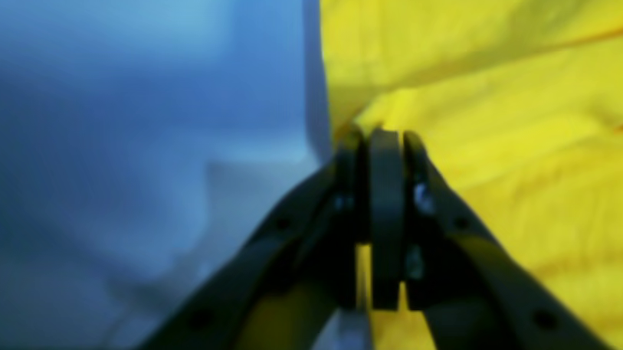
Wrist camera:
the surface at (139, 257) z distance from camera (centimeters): 24.8
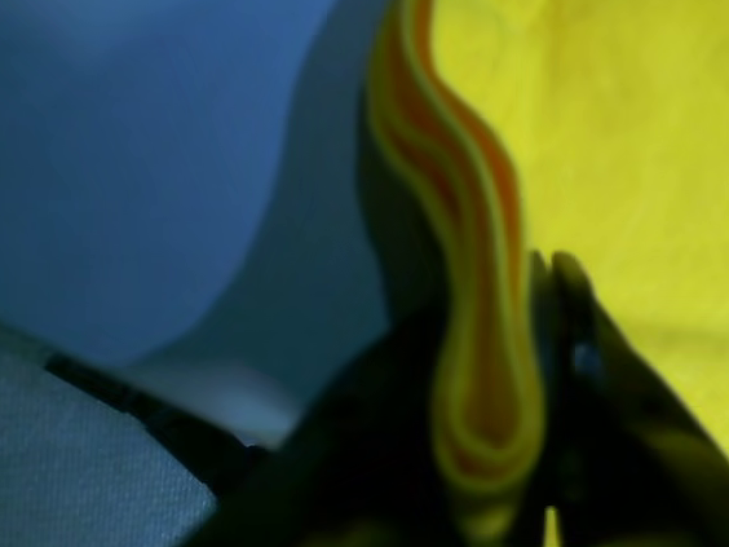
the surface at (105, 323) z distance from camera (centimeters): 11.4
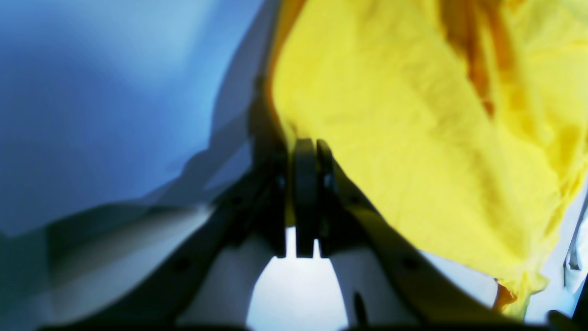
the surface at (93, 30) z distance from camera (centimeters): 8.7
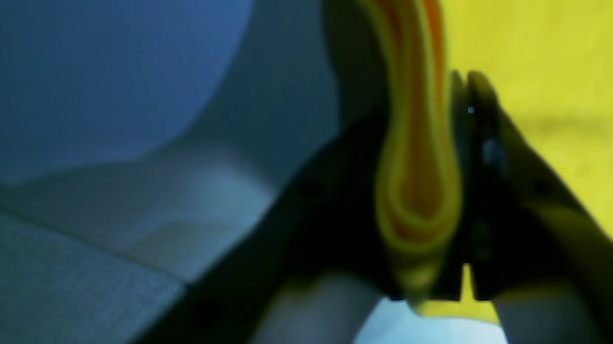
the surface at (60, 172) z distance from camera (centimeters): 11.6
